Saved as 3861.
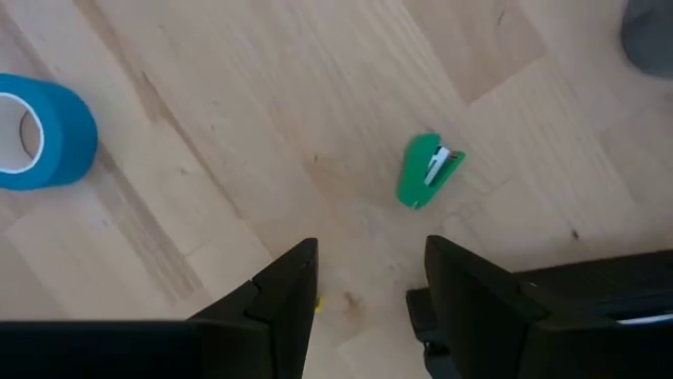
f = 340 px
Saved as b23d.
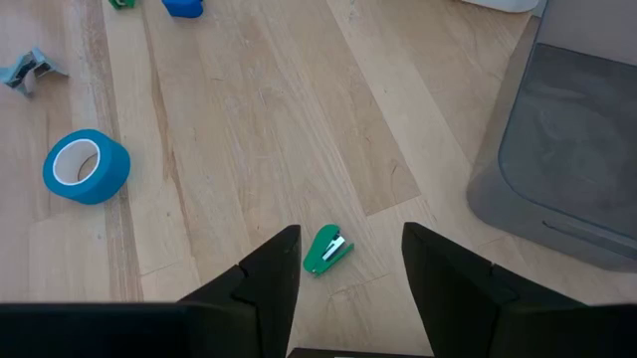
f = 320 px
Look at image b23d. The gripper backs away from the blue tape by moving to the right.
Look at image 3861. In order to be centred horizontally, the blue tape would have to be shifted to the right.
